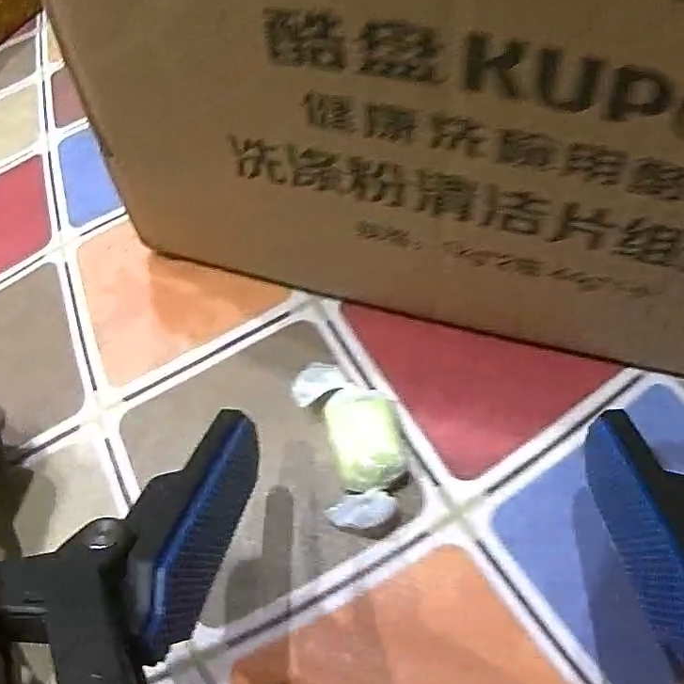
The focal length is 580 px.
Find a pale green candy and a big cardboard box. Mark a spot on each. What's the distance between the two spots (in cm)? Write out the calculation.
Pale green candy: at (363, 424), depth ≈ 14.1 cm
Big cardboard box: at (635, 42), depth ≈ 8.4 cm
Offset across the image ≈ 9.0 cm
Depth offset = 14.1 - 8.4 = 5.7 cm
Total distance = √(offset across the image² + depth offset²) = √(9.0² + 5.7²) = 10.7 cm
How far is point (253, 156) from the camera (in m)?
0.130
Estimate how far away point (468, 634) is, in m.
0.116
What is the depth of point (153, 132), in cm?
13.3
